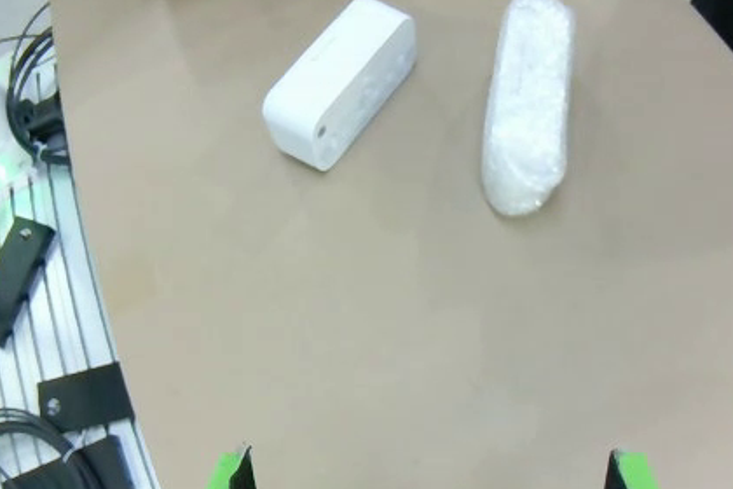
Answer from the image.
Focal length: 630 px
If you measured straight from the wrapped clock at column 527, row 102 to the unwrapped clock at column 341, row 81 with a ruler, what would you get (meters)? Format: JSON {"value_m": 0.133}
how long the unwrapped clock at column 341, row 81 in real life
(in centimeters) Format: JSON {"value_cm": 14.1}
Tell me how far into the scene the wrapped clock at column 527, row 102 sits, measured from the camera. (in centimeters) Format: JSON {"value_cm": 41.1}
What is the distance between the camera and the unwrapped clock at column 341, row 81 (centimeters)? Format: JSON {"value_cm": 43.7}
